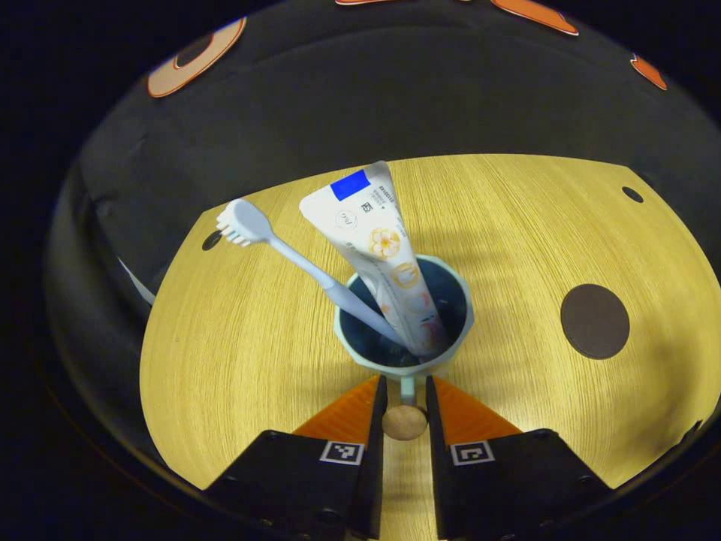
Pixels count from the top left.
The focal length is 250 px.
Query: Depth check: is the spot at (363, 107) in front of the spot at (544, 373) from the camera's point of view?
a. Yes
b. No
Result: b
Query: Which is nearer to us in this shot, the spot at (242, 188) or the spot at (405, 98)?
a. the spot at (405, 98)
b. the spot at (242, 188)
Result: a
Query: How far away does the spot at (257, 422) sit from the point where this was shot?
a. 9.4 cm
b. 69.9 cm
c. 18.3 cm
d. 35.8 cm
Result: c
